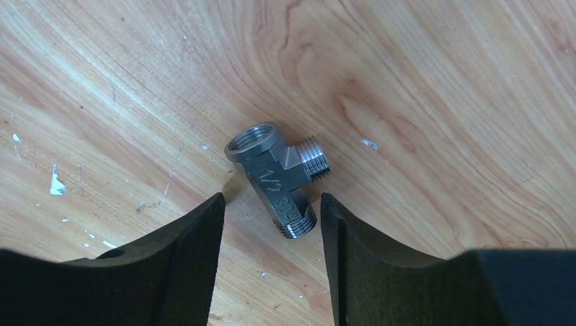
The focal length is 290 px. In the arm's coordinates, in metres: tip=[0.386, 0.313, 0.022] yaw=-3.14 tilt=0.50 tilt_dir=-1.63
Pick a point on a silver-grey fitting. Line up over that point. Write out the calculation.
Silver-grey fitting: at (280, 166)
Where the gripper would land: (273, 199)
Gap right in the image ≈ 0.004 m
Gap up in the image ≈ 0.026 m
Image right, in the arm's axes = (cos(yaw), sin(yaw)) = (cos(-3.14), sin(-3.14)) = (-1.000, -0.002)
Image up, in the arm's axes = (-sin(yaw), cos(yaw)) = (0.002, -1.000)
Move = gap right × image right + gap up × image up = 0.004 × (-1.000, -0.002) + 0.026 × (0.002, -1.000) = (-0.004, -0.026) m
Goal = tip + move = (0.386, 0.313) + (-0.004, -0.026) = (0.382, 0.287) m
Distance to move = √((-0.004)² + (-0.026)²) = 0.026 m
Already lined up (within 0.02 m)? 0.026 ≥ 0.02, so no
